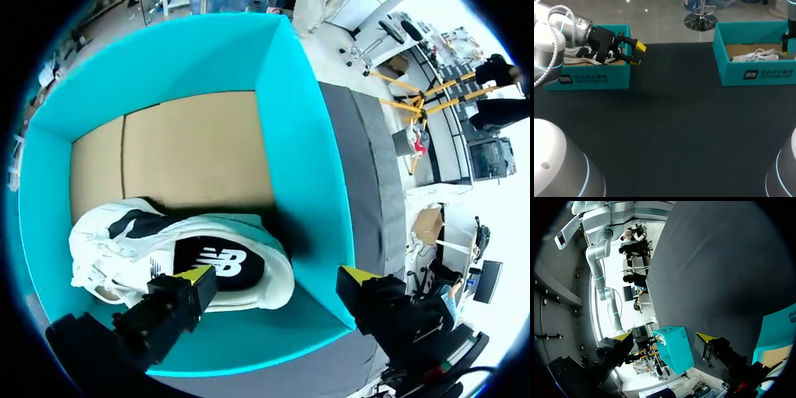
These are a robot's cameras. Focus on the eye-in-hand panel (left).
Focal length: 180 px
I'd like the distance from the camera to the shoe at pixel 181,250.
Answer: approximately 0.15 metres
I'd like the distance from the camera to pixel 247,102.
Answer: approximately 0.22 metres
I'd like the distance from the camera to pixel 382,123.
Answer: approximately 0.31 metres
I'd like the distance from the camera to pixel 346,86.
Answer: approximately 1.28 metres
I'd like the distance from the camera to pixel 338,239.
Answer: approximately 0.11 metres
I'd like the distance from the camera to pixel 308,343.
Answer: approximately 0.10 metres
